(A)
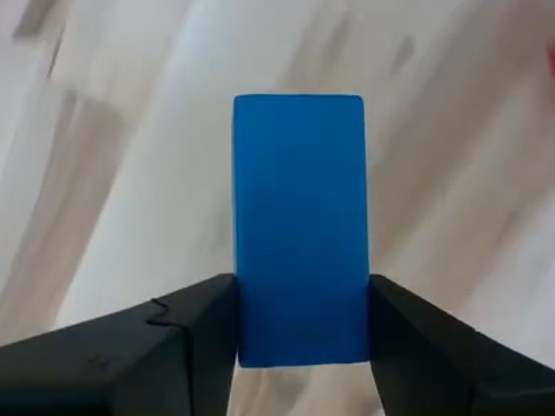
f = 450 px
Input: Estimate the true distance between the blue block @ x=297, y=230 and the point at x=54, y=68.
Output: Around 13.1 cm, point to point.
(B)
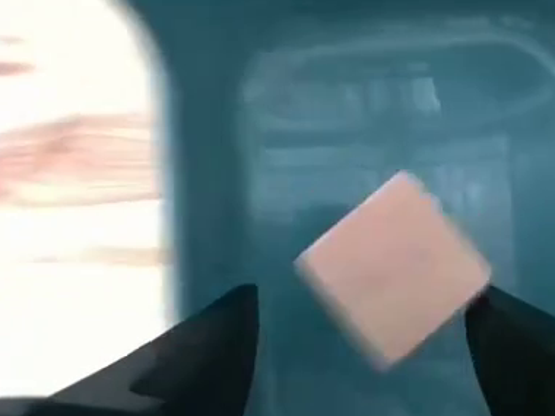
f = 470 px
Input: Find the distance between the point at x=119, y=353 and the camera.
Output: Estimated at 16.4 cm.
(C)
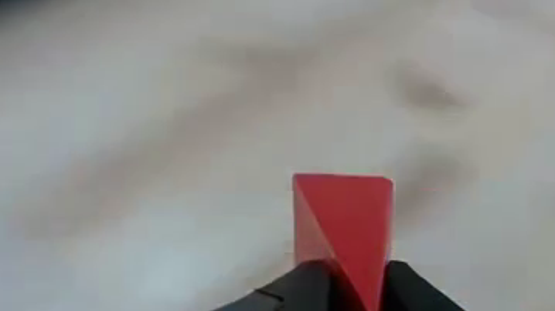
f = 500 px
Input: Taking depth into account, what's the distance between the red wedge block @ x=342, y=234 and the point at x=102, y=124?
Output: Roughly 20.4 cm in a straight line.
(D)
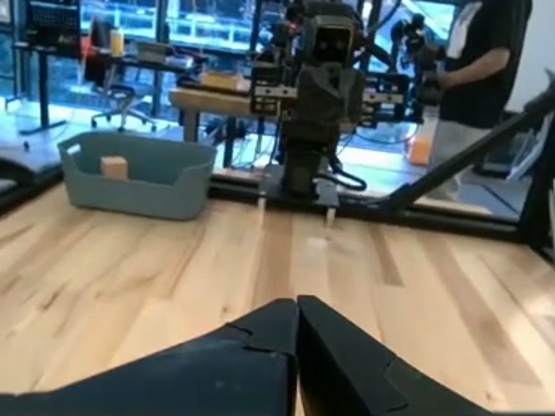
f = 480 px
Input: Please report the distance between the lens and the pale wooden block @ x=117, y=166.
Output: Close to 64.3 cm.
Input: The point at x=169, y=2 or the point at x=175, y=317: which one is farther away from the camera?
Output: The point at x=169, y=2, by depth.
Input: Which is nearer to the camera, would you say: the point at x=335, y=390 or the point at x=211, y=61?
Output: The point at x=335, y=390 is in front.
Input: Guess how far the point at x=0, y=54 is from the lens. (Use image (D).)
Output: Its depth is about 416.7 cm.
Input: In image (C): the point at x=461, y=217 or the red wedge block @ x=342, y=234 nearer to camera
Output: The red wedge block @ x=342, y=234 is closer to the camera.
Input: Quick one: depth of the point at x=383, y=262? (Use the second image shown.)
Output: About 9.4 cm.
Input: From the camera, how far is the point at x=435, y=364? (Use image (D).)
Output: Its depth is about 41.5 cm.
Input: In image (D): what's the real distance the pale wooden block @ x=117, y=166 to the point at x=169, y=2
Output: Close to 366.4 cm.
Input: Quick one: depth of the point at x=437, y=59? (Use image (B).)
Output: It's roughly 15.6 cm from the lens.
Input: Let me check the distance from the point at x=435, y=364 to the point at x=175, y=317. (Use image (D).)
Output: Straight line: 22.9 cm.
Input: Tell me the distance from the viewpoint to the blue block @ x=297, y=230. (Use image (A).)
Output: The depth is 10.2 cm.
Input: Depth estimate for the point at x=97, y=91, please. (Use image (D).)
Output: About 406.1 cm.
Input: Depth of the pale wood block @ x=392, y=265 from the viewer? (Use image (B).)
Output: Around 9.4 cm.
